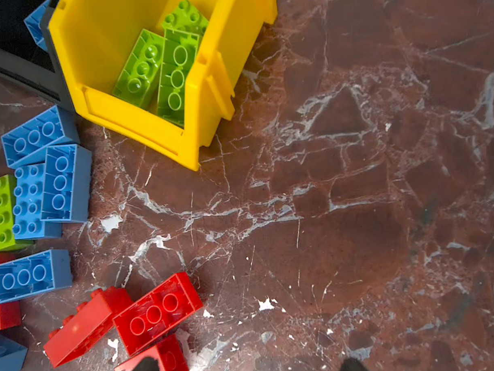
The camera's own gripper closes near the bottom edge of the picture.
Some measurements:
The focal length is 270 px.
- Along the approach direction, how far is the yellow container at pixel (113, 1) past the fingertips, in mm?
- 205 millimetres.
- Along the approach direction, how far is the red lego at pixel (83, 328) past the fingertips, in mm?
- 91 millimetres.
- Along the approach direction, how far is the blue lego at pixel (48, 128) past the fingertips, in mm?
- 200 millimetres.
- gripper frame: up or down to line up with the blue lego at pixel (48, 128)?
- Up.
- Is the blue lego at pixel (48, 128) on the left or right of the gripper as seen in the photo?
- Left.
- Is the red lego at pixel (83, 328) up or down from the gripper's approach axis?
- Down.
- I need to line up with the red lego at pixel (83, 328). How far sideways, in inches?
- Left: 5.1 inches.
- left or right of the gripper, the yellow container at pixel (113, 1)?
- Left.
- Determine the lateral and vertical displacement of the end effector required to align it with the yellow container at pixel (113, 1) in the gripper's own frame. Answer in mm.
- Left: 109 millimetres; up: 131 millimetres.
